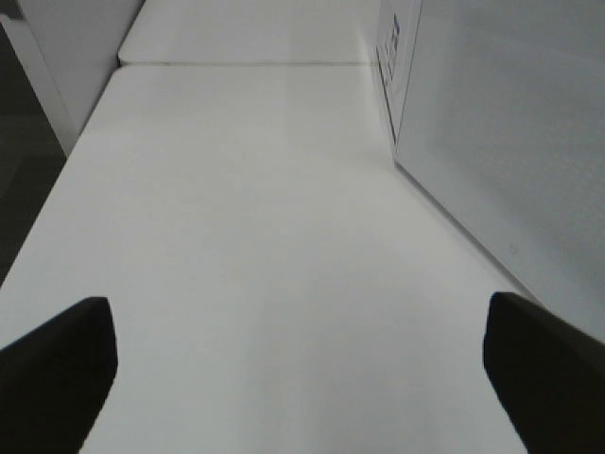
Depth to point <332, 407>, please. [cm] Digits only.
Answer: 34.9
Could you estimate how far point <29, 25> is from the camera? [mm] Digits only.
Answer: 490
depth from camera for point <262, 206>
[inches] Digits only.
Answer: 19.6
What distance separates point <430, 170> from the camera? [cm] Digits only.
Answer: 48.3
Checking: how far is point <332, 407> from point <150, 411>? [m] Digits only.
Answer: 0.134
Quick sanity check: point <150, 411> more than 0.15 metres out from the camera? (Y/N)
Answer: Y
